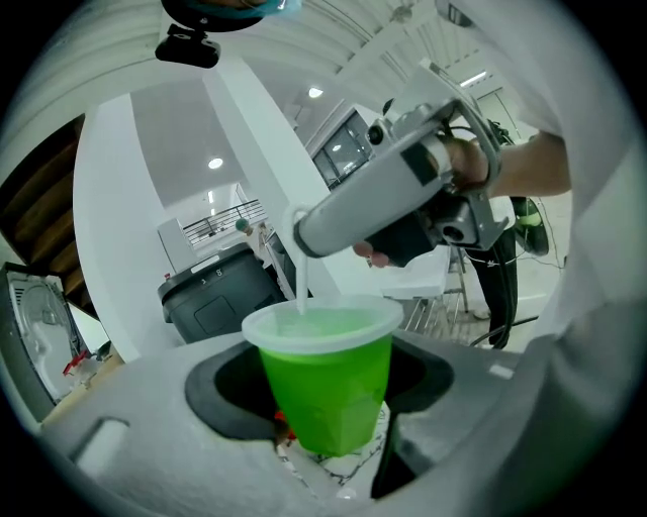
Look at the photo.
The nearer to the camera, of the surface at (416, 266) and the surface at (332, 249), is the surface at (332, 249).
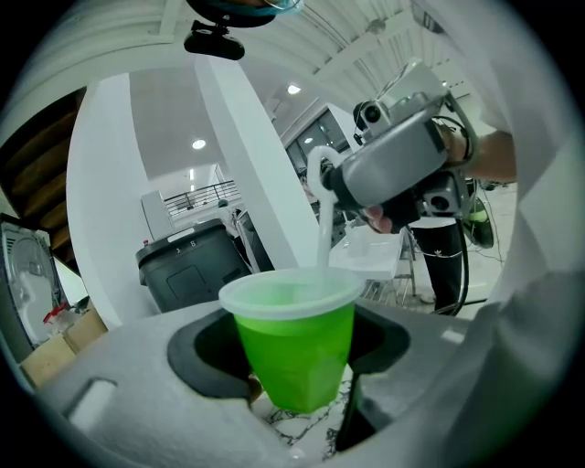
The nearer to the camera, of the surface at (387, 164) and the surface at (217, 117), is the surface at (387, 164).
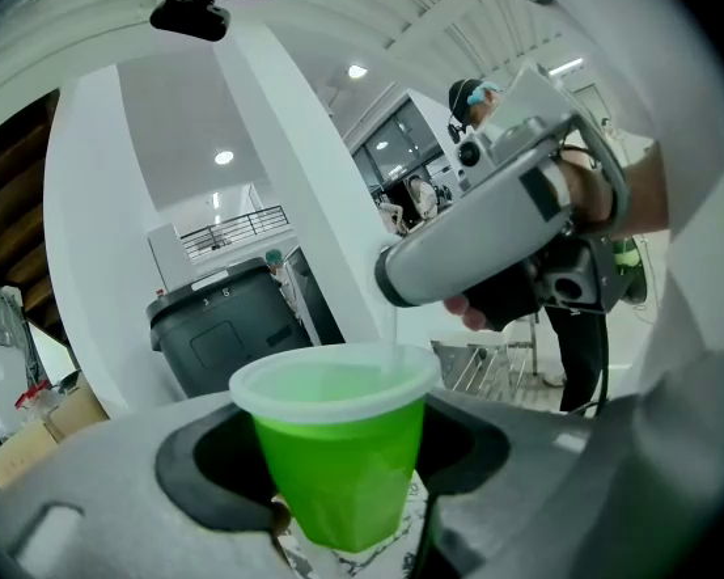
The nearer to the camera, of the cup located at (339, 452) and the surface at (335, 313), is the cup located at (339, 452).
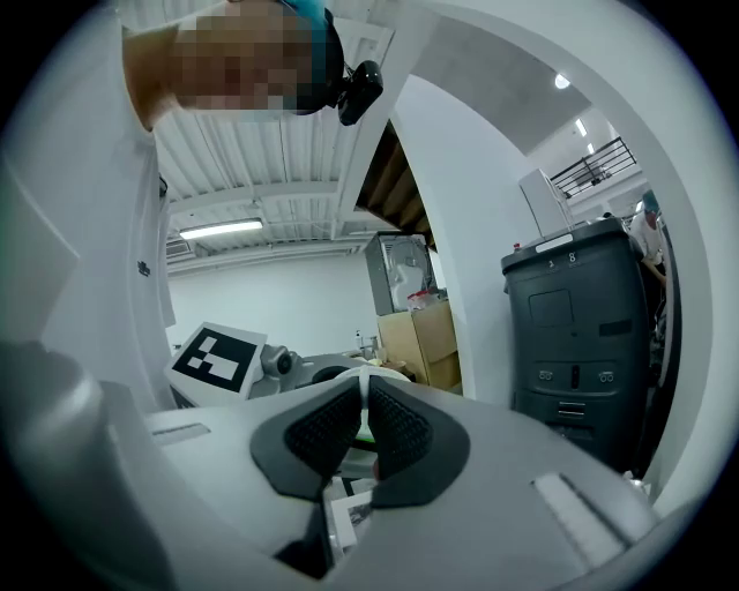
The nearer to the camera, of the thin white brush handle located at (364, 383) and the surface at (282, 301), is the thin white brush handle located at (364, 383).
